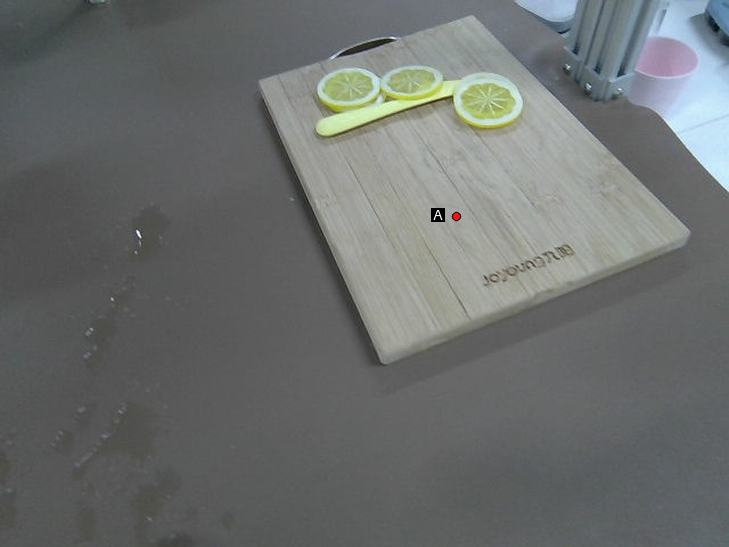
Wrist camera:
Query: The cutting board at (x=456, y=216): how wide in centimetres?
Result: 24 cm
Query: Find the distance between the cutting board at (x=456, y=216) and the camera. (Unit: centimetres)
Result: 40 cm
